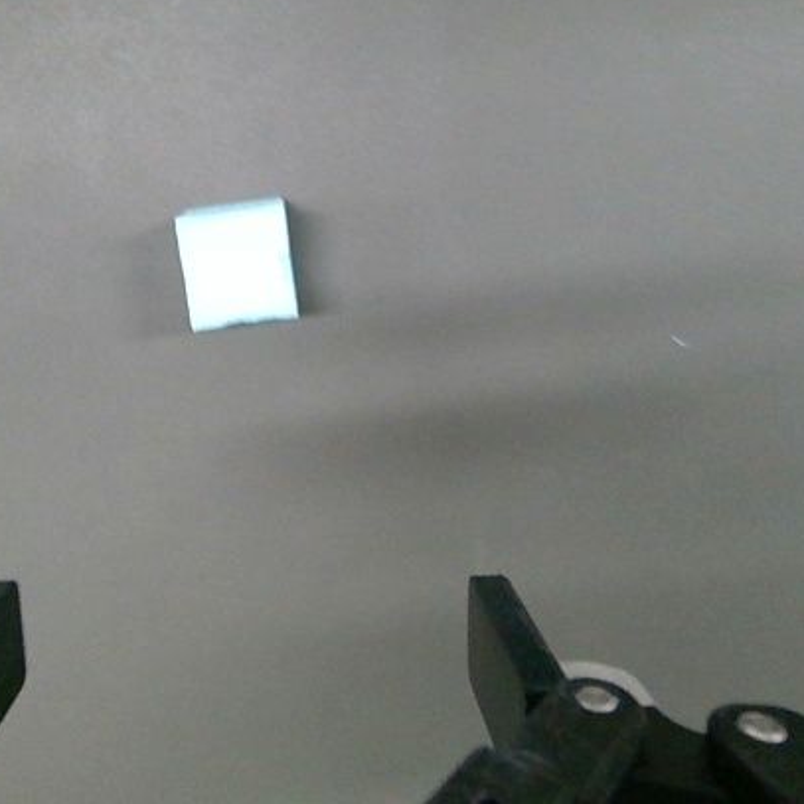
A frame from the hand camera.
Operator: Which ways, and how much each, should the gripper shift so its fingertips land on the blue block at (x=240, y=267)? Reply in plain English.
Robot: The blue block at (x=240, y=267) is 2.1 cm left, 7.8 cm up and 26.1 cm forward.
